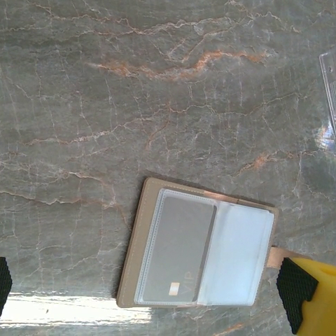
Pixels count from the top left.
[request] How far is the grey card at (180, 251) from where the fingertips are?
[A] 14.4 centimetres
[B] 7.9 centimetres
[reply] [A]
